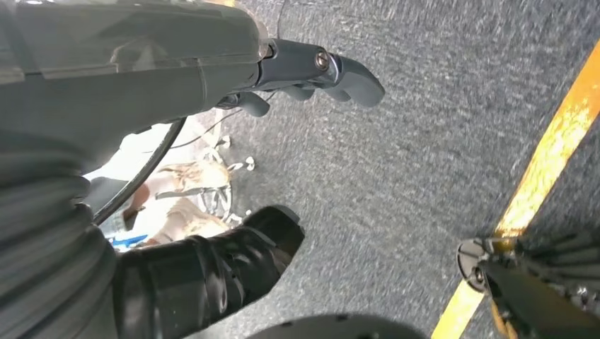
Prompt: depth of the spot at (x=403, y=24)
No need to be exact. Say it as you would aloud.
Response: Thirty centimetres

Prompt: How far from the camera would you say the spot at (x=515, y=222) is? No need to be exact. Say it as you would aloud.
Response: Twenty-six centimetres

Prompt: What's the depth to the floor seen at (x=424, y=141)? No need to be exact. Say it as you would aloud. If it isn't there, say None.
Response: Thirty centimetres

